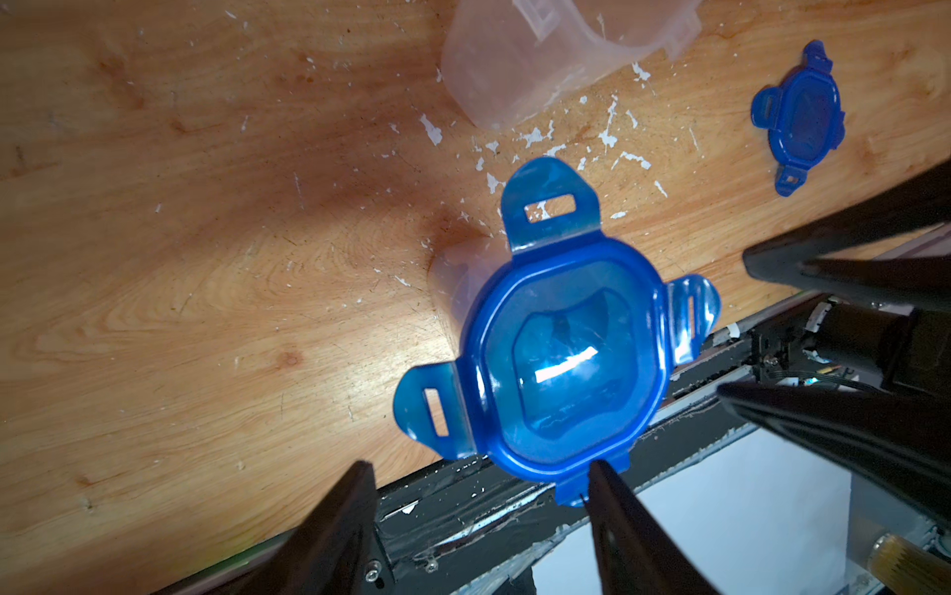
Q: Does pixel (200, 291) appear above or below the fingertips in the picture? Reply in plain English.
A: Pixel (200, 291) appears above the fingertips in the picture.
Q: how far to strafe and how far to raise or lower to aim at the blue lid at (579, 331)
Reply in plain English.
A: To point right at the blue lid at (579, 331), I need to shift 3.3 cm to the right and 2.5 cm up.
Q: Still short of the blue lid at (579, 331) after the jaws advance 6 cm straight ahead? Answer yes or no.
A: no
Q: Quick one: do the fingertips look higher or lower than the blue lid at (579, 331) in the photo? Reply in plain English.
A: The fingertips are lower in the photo.
